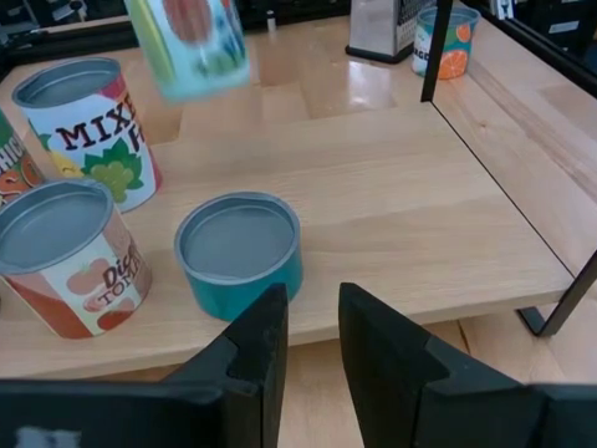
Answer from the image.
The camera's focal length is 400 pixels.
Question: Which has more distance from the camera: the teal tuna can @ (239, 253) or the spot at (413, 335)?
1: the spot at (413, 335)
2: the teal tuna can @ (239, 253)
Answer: 2: the teal tuna can @ (239, 253)

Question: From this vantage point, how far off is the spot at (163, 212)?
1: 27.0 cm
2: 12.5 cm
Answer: 1: 27.0 cm

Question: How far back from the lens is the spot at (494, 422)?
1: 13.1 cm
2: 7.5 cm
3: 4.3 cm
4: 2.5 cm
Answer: 3: 4.3 cm

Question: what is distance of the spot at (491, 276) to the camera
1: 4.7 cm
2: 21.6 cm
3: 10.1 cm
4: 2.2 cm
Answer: 2: 21.6 cm

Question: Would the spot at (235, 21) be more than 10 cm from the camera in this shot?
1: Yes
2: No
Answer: 1: Yes

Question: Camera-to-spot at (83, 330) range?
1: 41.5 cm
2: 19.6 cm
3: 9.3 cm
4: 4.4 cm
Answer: 2: 19.6 cm

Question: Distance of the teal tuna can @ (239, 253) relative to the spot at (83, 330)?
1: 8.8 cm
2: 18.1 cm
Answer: 1: 8.8 cm

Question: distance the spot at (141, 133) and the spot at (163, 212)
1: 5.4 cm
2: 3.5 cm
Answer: 1: 5.4 cm

